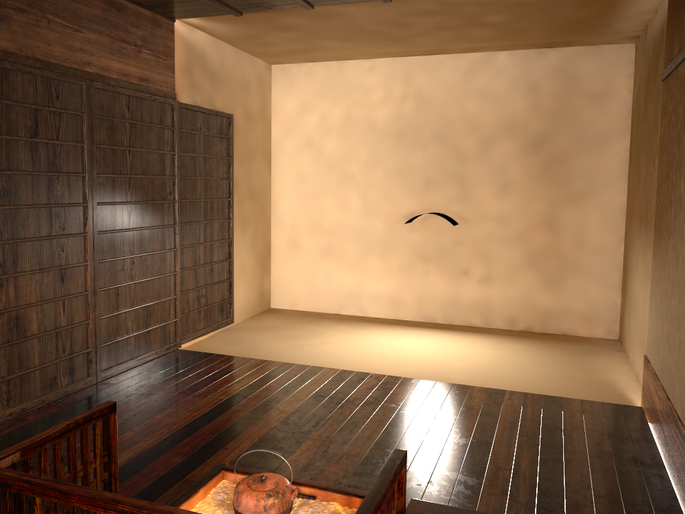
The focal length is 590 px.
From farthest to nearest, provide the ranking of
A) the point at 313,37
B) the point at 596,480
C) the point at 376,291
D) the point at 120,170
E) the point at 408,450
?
the point at 376,291 > the point at 313,37 > the point at 120,170 > the point at 408,450 > the point at 596,480

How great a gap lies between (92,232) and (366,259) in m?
2.97

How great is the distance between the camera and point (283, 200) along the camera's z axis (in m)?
6.43

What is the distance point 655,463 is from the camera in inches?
117

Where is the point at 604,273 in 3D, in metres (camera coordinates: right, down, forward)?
(2.39, 0.15, 5.42)

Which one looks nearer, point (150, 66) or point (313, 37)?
point (150, 66)

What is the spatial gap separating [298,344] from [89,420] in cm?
306

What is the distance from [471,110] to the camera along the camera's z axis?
5.66 m

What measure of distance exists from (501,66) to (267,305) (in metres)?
3.43

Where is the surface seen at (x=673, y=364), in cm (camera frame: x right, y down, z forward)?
(163, 53, 293)

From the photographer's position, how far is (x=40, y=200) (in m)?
3.50

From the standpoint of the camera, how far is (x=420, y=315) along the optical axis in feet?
19.9

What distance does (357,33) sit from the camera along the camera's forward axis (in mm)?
5020

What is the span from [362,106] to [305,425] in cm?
364

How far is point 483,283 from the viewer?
19.0 ft

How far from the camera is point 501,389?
4172mm

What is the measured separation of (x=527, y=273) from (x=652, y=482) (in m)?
3.01

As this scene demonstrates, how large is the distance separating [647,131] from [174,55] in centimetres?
364

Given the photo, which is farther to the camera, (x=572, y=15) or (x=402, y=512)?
(x=572, y=15)

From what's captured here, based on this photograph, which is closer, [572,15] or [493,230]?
[572,15]

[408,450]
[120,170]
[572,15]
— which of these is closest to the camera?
[408,450]

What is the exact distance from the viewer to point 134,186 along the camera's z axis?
14.0 ft

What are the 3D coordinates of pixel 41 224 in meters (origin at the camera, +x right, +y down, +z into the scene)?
(-1.79, -0.19, 3.53)
